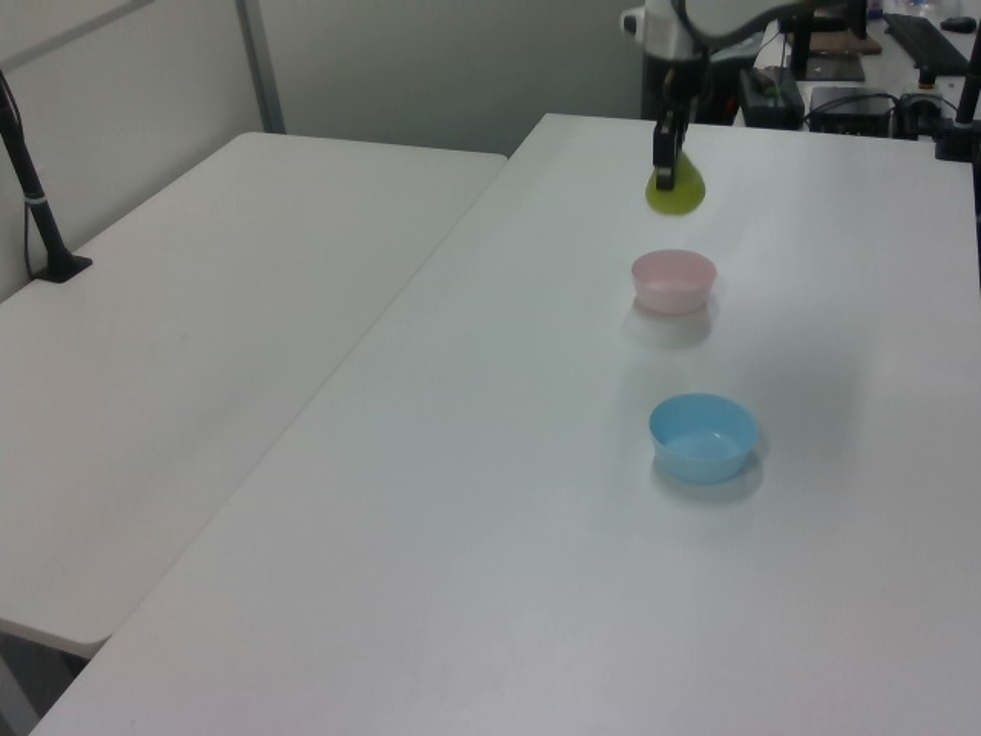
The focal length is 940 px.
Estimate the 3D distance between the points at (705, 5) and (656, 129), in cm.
20.7
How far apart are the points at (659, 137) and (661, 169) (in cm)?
6.5
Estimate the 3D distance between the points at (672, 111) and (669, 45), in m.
0.084
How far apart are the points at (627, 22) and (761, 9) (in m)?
0.254
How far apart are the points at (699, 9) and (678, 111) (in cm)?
20.3
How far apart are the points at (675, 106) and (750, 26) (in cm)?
19.9
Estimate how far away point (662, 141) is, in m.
1.149
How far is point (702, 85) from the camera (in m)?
1.142
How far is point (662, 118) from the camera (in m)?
1.156
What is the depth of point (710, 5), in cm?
94.8
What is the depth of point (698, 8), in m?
0.957
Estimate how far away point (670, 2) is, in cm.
106.5
